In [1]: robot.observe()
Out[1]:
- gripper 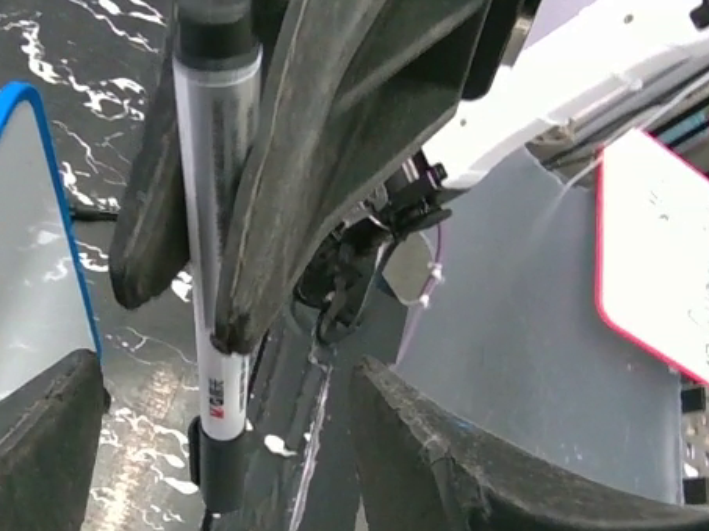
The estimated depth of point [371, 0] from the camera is 94 millimetres.
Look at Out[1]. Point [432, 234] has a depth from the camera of 730 millimetres.
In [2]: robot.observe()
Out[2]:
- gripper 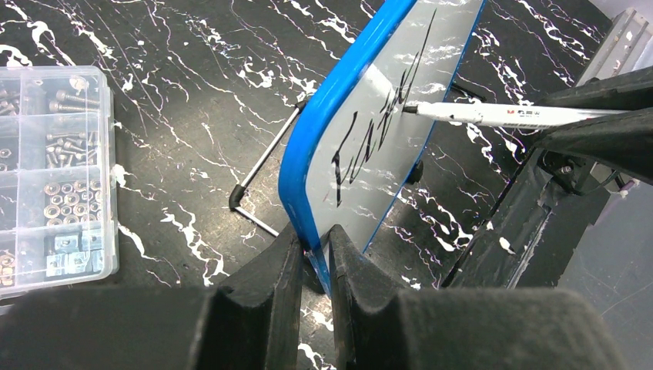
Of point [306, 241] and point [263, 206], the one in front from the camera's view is point [306, 241].
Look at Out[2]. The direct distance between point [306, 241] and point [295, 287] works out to 20 millimetres.
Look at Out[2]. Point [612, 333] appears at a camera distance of 425 millimetres.
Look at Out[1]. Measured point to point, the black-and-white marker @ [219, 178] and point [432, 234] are 646 millimetres apart.
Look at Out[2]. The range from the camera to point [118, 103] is 355 millimetres.
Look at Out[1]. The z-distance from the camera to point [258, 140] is 92 millimetres.
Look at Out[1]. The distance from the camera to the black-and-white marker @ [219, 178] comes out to 92 millimetres.
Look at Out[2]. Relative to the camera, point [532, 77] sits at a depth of 495 millimetres.
